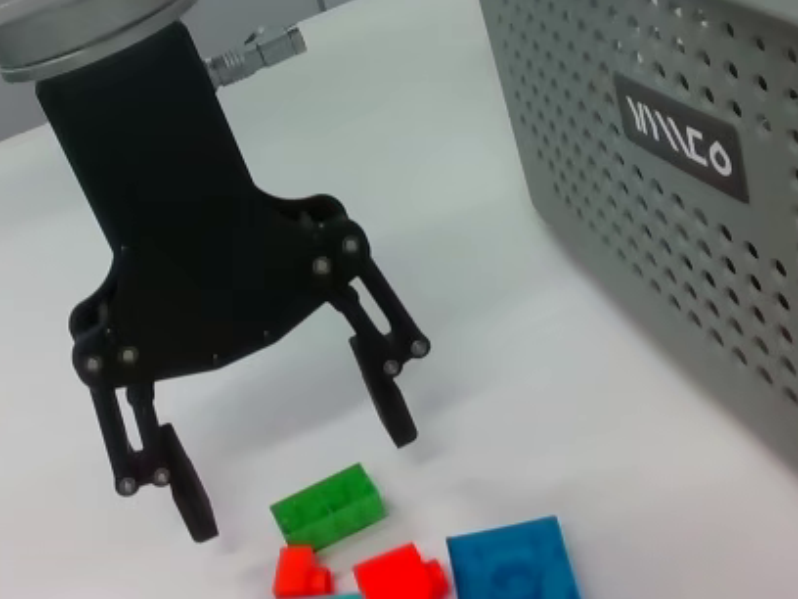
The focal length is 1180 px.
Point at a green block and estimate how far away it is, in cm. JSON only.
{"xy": [327, 507], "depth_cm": 35.8}
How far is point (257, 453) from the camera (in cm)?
40.0
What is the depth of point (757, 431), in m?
0.335
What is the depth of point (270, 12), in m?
0.830
